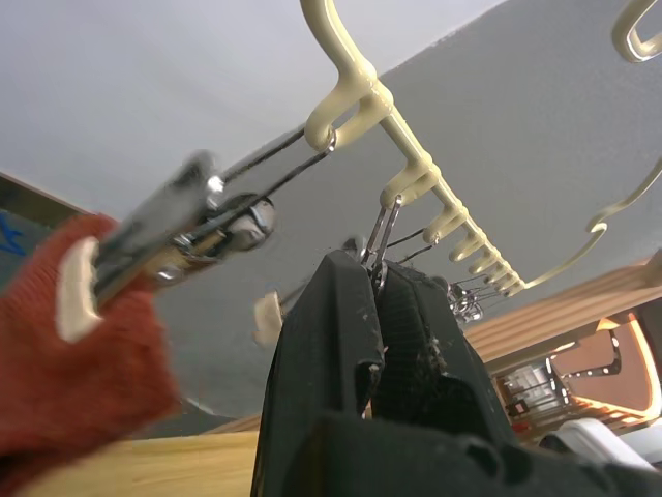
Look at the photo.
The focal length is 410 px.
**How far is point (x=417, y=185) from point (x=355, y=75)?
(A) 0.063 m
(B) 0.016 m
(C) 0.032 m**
A

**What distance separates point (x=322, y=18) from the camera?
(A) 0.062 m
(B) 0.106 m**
B

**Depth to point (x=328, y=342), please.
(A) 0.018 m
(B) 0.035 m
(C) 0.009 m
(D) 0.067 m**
D

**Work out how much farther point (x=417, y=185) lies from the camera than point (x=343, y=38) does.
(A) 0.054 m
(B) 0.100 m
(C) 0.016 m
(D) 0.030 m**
A

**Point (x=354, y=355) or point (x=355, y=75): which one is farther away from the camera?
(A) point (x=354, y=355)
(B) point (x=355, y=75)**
B

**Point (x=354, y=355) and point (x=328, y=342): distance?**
0.005 m

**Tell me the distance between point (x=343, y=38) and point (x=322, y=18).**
0.009 m

